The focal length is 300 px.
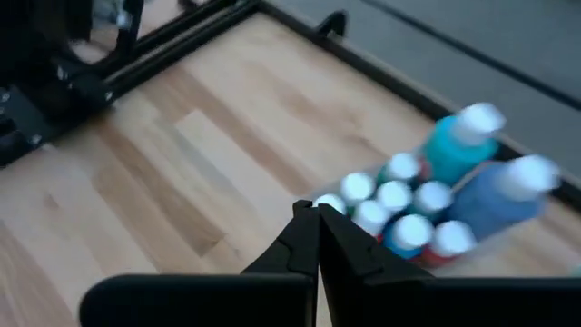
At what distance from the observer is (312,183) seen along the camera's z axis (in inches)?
15.06

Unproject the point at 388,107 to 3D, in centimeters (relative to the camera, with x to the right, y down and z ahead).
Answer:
(14.5, -8.6, 44.2)

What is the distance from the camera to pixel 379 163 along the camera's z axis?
0.396 meters

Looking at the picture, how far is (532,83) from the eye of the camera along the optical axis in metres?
1.615

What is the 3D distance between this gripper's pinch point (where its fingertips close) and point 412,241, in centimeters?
16.9

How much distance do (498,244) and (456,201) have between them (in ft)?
0.483

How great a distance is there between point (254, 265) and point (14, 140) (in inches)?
19.63

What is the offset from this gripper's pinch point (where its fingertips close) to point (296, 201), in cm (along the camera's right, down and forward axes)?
(-0.4, 2.6, 26.2)

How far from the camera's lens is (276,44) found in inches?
20.25

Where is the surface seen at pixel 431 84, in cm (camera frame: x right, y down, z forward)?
(77.5, -44.9, 162.7)

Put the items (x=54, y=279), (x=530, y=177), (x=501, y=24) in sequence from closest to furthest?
(x=530, y=177) → (x=54, y=279) → (x=501, y=24)

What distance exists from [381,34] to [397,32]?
0.324ft

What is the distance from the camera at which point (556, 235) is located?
1.138ft

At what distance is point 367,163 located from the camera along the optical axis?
15.61 inches

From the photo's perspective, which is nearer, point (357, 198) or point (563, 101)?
point (357, 198)

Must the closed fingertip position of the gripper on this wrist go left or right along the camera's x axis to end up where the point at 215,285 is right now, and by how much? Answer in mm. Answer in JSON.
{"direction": "left", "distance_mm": 20}

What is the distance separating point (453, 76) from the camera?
1.651 m

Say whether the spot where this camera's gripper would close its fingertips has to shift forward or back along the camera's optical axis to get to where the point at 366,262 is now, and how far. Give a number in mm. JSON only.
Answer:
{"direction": "back", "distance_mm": 44}

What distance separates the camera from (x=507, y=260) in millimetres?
334

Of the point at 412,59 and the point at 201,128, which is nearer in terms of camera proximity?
the point at 201,128

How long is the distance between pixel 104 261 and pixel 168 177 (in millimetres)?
119

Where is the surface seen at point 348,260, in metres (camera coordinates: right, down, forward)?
(0.013, 0.022, 0.067)

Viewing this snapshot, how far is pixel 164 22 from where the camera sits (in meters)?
0.527

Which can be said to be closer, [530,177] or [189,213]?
[530,177]

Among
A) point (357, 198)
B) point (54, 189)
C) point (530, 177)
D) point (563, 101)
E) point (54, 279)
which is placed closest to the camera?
point (530, 177)

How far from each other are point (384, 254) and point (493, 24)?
2384 mm

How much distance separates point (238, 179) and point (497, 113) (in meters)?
1.624
